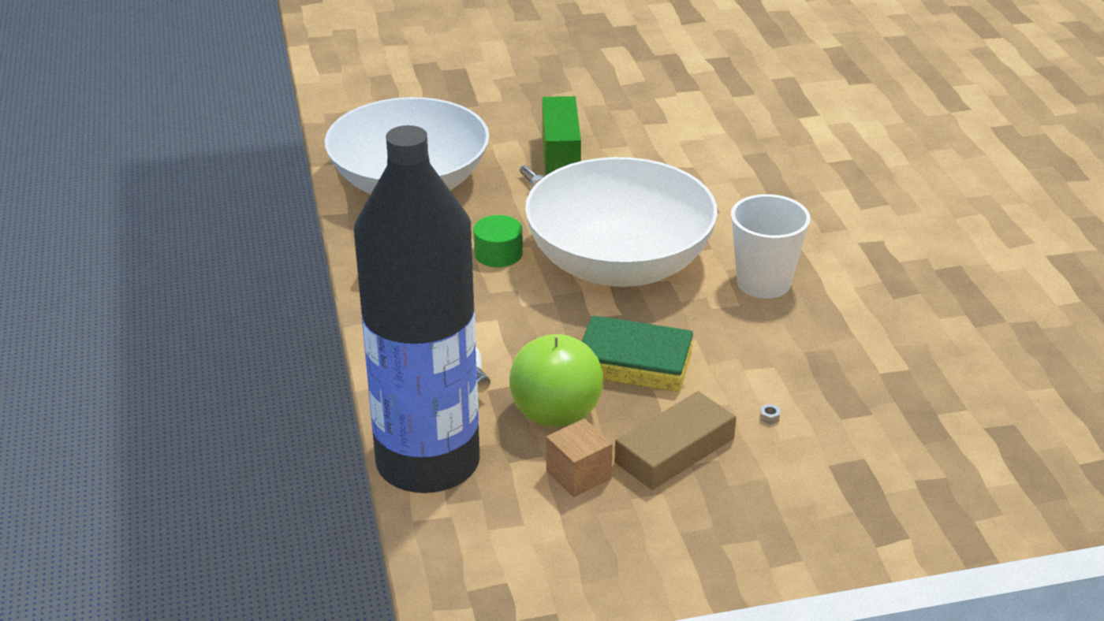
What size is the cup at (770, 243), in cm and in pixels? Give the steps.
Actual span ~ 10.0 cm
Endpoints: (770, 195), (770, 298)
Span in the image = 298 - 195 = 103 px
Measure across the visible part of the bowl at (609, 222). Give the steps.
Actual span ~ 18.2 cm
Endpoints: (528, 222), (714, 222)
Span in the image = 714 - 528 = 186 px
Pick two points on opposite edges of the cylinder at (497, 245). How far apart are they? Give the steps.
Actual span ~ 5.4 cm
Endpoints: (497, 215), (497, 267)
Span in the image = 267 - 215 = 52 px
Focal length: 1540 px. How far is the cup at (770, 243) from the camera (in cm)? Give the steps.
Distance from the camera = focal length * actual span / span in the image = 1540 * 10.0 / 103 = 149.5 cm
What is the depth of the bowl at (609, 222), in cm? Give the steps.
Distance from the camera = focal length * actual span / span in the image = 1540 * 18.2 / 186 = 150.7 cm
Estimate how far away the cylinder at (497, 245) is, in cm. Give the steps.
Distance from the camera = focal length * actual span / span in the image = 1540 * 5.4 / 52 = 159.9 cm
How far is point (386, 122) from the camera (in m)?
1.675
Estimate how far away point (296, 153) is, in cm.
303.5
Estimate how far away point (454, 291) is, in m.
1.152
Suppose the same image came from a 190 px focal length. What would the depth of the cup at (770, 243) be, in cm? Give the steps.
Distance from the camera = focal length * actual span / span in the image = 190 * 10.0 / 103 = 18.4 cm
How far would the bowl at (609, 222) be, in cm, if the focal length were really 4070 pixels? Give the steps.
Distance from the camera = focal length * actual span / span in the image = 4070 * 18.2 / 186 = 398.2 cm
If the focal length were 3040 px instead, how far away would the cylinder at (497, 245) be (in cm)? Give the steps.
Distance from the camera = focal length * actual span / span in the image = 3040 * 5.4 / 52 = 315.7 cm
